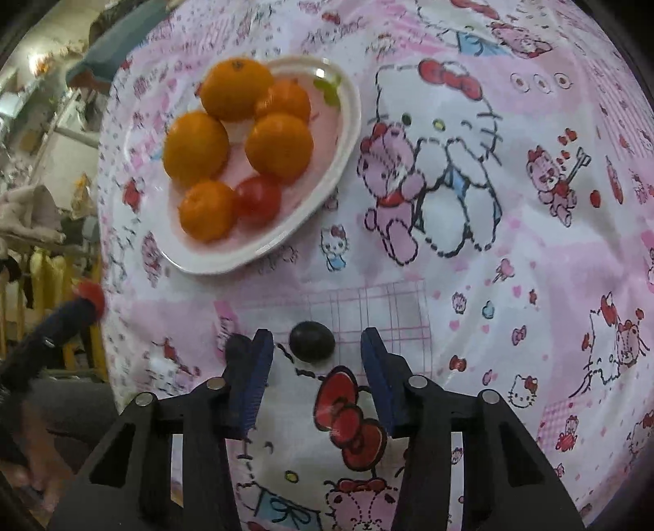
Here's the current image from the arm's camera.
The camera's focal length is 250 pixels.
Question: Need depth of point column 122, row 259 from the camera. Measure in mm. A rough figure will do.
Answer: 215 millimetres

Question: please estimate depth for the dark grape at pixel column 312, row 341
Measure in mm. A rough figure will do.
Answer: 127 millimetres

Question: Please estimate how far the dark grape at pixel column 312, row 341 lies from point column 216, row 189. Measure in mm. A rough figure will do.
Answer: 116 millimetres

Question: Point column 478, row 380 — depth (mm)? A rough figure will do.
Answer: 89 millimetres

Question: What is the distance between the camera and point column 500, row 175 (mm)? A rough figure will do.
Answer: 104 millimetres

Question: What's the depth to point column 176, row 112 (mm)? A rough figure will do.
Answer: 238 millimetres

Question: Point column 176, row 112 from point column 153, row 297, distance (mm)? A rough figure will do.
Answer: 234 millimetres

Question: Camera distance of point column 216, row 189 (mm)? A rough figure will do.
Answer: 154 millimetres

